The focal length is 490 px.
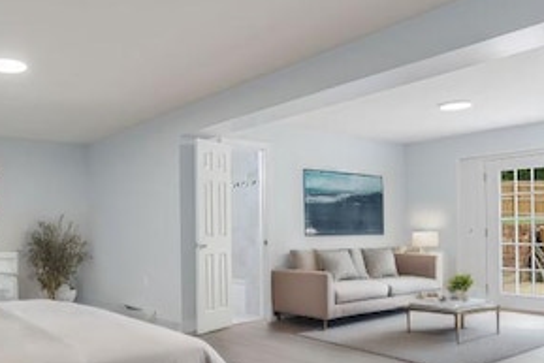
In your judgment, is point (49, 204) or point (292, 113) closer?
point (292, 113)

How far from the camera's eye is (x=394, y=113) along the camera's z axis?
6.44m

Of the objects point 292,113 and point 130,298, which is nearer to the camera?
point 292,113

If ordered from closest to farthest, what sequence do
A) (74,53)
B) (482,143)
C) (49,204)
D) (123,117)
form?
1. (74,53)
2. (123,117)
3. (49,204)
4. (482,143)

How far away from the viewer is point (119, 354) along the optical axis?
235 centimetres

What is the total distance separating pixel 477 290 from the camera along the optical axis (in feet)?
25.7

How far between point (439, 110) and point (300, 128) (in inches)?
65.7

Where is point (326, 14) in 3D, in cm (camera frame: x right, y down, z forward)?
(27, -98, 323)

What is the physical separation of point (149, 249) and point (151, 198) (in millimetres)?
597

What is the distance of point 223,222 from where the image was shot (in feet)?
18.2

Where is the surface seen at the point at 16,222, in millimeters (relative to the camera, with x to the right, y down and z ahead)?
(-3443, 538, 6060)

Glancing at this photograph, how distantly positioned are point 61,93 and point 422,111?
4132 mm

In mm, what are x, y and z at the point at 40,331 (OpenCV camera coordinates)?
(-1315, 856, 2538)

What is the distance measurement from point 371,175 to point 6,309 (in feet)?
19.7

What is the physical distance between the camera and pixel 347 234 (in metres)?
7.61

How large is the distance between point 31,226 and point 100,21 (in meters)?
4.23

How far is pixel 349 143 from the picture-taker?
25.7 feet

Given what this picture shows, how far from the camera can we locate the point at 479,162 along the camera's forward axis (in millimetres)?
8026

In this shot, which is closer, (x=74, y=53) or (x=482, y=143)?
(x=74, y=53)

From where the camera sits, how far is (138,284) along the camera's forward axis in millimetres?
5704

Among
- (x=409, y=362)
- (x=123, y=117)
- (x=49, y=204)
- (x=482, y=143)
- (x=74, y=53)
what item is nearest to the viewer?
(x=74, y=53)

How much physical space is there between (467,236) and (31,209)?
6.26 m

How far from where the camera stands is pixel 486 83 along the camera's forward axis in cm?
530
